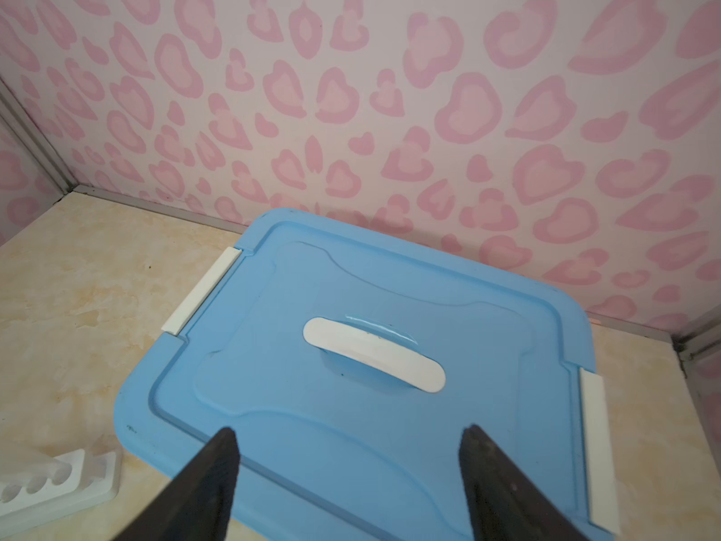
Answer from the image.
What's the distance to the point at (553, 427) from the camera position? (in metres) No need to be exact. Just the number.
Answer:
0.22
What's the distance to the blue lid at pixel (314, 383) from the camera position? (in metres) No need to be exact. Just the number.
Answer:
0.22
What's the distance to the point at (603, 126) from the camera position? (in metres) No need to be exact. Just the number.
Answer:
0.33
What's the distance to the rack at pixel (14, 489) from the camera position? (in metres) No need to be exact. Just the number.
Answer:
0.28
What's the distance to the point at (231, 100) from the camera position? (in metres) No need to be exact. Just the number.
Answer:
0.42
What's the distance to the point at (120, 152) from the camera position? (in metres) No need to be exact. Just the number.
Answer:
0.55
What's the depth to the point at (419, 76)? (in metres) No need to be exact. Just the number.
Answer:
0.34
